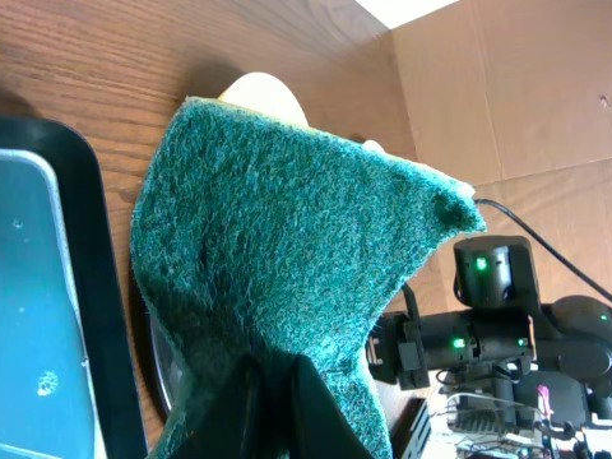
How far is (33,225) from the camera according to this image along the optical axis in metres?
0.224

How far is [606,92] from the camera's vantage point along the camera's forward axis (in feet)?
2.429

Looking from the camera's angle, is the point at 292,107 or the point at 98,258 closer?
the point at 98,258

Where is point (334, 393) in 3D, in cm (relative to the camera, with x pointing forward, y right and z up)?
(9.8, 0.7, -3.8)

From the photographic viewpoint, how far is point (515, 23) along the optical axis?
0.788 metres

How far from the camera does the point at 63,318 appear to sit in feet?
0.770

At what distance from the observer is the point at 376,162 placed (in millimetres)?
91

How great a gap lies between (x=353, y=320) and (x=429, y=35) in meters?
0.899

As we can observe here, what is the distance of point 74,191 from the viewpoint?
0.794ft

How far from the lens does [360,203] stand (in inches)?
3.62

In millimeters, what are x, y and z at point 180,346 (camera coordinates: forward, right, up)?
(95, -29, -27)

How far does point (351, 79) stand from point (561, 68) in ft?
1.234

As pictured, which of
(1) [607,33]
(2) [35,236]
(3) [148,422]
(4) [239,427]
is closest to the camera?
(4) [239,427]

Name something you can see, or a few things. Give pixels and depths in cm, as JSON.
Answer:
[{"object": "sponge", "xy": [283, 242], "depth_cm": 9.1}]

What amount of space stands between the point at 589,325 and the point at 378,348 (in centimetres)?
18.6

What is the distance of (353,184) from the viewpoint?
0.091 metres

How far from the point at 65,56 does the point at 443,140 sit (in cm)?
74.4

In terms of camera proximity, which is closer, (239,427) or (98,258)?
(239,427)
